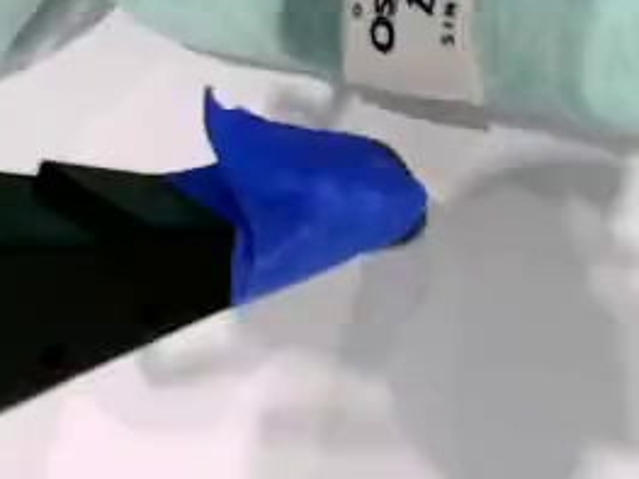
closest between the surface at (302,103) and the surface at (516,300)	surface at (516,300)
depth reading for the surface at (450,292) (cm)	13
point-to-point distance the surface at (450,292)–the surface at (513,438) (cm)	2
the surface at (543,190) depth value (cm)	12
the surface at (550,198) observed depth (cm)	12
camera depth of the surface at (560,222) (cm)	12
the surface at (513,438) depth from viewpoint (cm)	12
